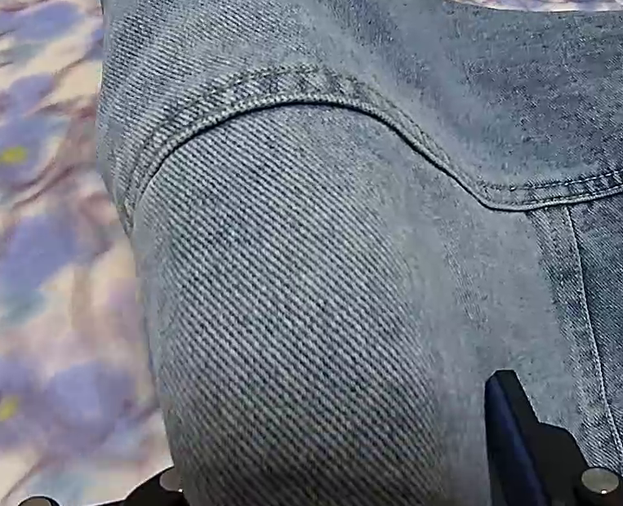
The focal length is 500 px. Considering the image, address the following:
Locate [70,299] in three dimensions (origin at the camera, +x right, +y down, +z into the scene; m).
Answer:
(-0.104, 0.019, 0.198)

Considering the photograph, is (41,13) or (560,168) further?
(41,13)

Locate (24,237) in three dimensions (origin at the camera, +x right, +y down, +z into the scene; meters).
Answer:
(-0.133, -0.007, 0.205)

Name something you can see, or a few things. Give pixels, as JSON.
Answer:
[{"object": "denim garment", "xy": [384, 161]}]

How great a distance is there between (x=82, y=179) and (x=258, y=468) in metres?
0.194

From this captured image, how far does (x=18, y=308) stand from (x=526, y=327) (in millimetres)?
198

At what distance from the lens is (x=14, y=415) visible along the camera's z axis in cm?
17.4

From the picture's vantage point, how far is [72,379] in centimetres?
18.5

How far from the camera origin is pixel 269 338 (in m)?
0.074

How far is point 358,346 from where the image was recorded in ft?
0.243

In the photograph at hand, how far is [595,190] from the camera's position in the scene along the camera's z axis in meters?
0.168

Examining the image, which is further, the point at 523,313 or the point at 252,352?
the point at 523,313

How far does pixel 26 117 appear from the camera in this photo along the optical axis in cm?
22.6

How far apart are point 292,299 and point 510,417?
0.050 m

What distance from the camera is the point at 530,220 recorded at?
6.19 inches

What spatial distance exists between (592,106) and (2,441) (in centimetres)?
27.7

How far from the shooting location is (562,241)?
159mm

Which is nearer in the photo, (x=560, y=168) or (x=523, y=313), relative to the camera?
(x=523, y=313)
